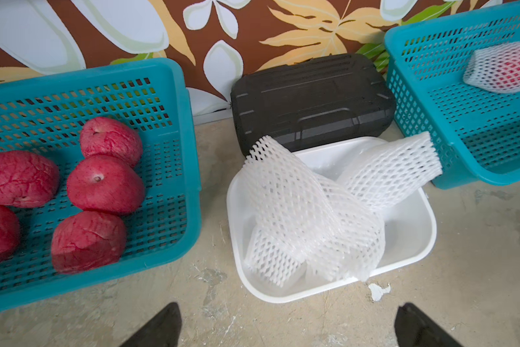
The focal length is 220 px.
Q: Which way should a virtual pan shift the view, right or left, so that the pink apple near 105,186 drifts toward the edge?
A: Right
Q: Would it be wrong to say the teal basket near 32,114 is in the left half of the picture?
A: No
